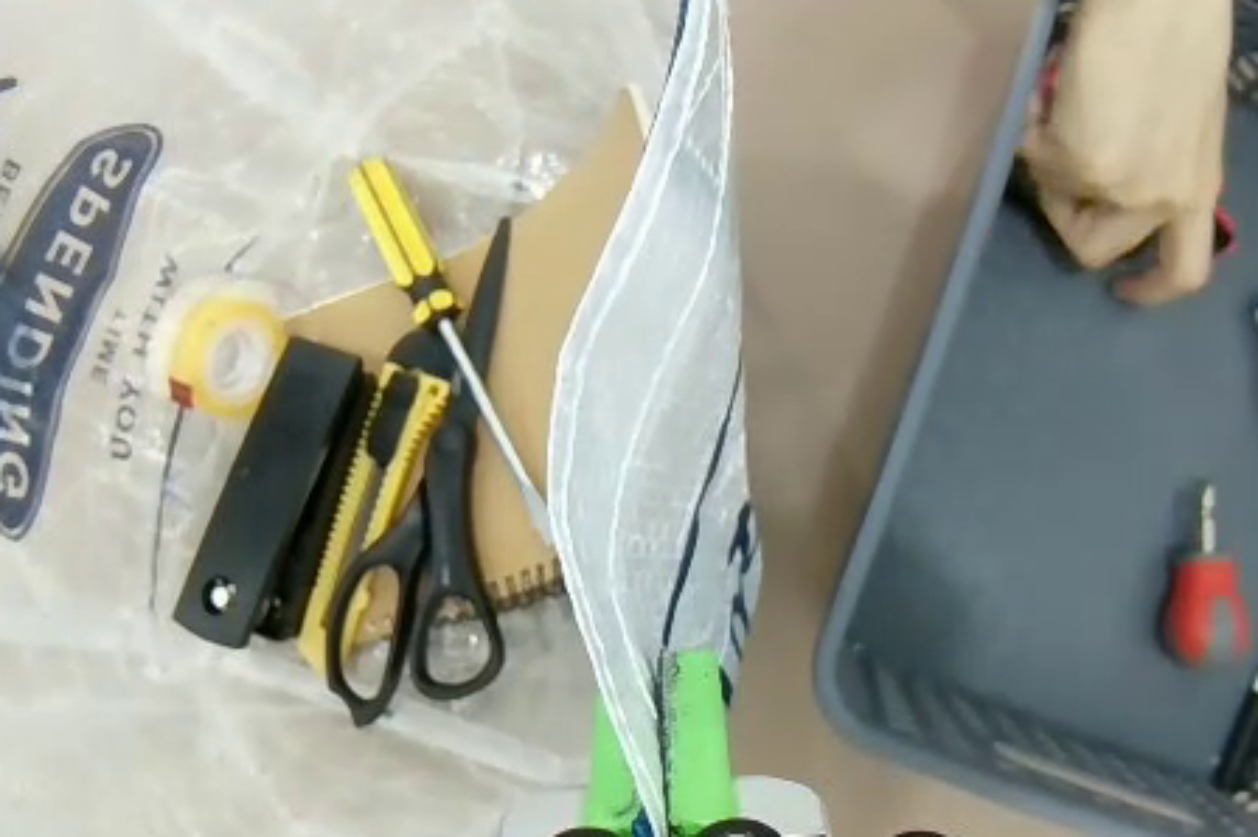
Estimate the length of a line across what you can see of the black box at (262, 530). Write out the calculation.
Physical span ~ 10.9 cm
Edges: (225, 644), (324, 345)
Span in pixels = sqrt((324 - 225)**2 + (644 - 345)**2) = 315 px
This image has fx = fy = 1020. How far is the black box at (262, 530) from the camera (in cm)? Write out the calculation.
Distance = focal length * physical span / span in pixels = 1020 * 10.9 / 315 = 35.3 cm
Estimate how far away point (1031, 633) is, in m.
0.38
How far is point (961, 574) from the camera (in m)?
0.39
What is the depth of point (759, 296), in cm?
40.9
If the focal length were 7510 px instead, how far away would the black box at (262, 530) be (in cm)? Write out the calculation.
Distance = focal length * physical span / span in pixels = 7510 * 10.9 / 315 = 259.9 cm
